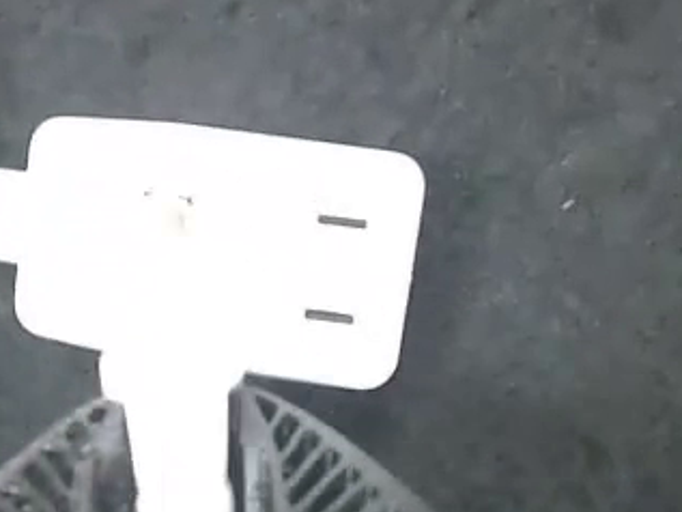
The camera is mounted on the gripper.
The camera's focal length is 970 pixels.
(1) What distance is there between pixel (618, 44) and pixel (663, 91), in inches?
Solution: 0.4in.
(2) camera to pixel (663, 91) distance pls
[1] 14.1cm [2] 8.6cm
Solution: [1]
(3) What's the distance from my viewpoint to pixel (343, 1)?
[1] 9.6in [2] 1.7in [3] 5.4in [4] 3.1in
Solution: [3]
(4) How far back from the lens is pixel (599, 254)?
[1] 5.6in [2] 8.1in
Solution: [1]
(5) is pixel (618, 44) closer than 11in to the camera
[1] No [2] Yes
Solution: [2]
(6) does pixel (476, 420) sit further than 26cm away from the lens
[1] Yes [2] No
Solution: [2]
